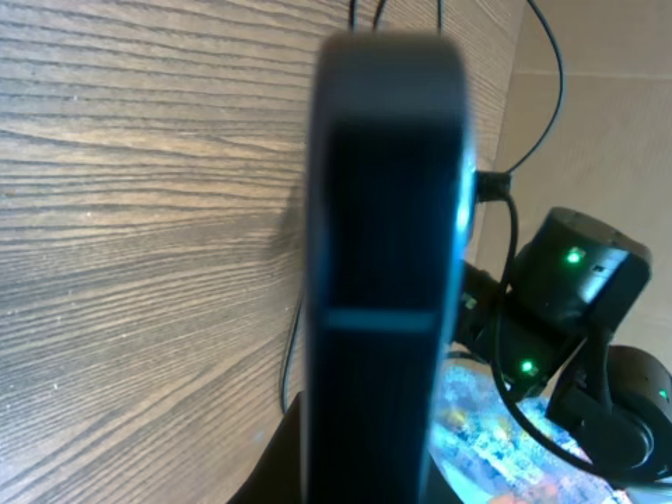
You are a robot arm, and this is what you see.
What's the straight distance from the spot at pixel [165, 195] over to the spot at pixel [111, 429]? Report lengths in meters. about 0.144 meters
Which is further off, the spot at pixel [588, 315] or the spot at pixel [168, 23]? the spot at pixel [588, 315]
What's the distance to the spot at pixel [601, 361] from the camera position? Report lengths in meters. about 0.283 meters
camera to the spot at pixel [111, 429] distance pls
Report lengths in meters. about 0.269 meters
How far back from the lens is the spot at pixel [132, 448]? Report lengths in meters. about 0.287 meters
What distance separates the spot at pixel [214, 227] from the camera? Report lengths in meters. about 0.304 meters
Estimate the camera's range to the spot at pixel [165, 195]. Report lengths in meters. about 0.266 meters
